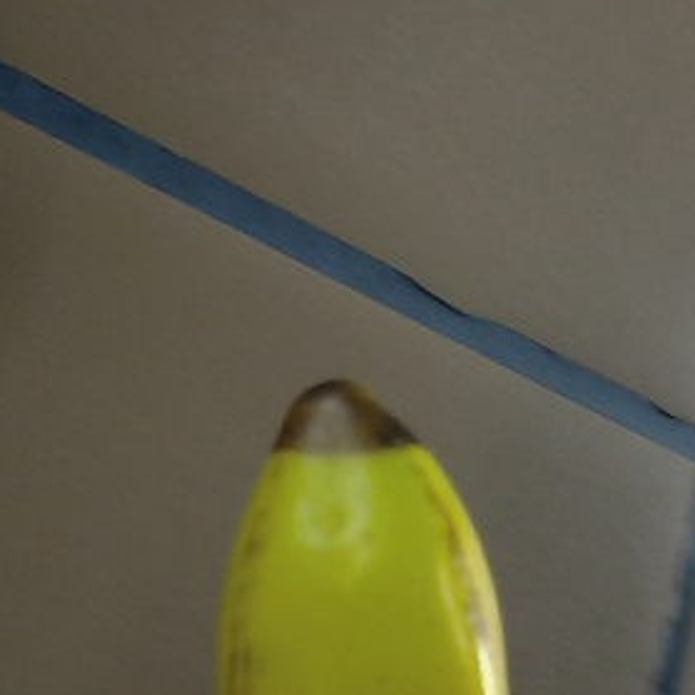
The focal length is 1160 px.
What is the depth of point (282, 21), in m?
0.289
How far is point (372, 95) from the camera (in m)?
0.298
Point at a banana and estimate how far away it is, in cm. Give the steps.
Position in the image: (362, 688)
Edges: (225, 596), (494, 596)
Size in pixels = 494 - 225 = 269 px
True size ≈ 3.1 cm
Distance = focal length · true size / size in pixels = 1160 · 3.1 / 269 = 13.4 cm
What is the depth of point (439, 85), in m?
0.307
